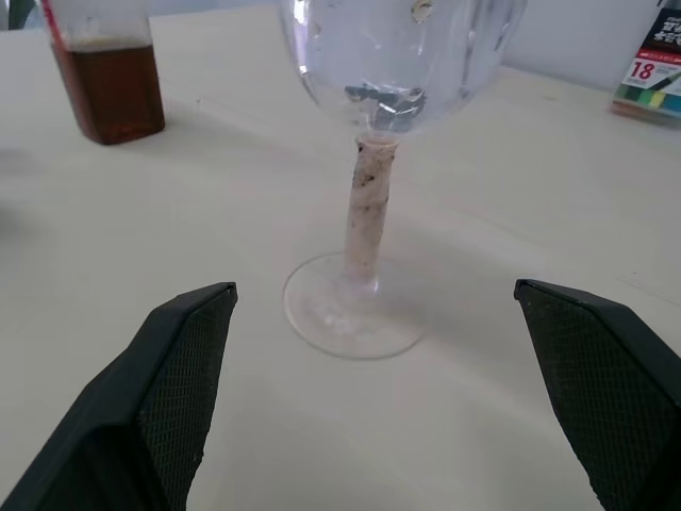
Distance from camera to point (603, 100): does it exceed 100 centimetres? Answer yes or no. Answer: no
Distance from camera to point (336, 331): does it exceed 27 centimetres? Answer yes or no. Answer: no
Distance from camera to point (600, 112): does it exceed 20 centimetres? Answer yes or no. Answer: yes
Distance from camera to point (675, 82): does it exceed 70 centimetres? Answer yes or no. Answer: no
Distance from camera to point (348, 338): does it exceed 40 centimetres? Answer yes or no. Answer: no
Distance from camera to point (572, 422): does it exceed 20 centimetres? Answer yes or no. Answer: no
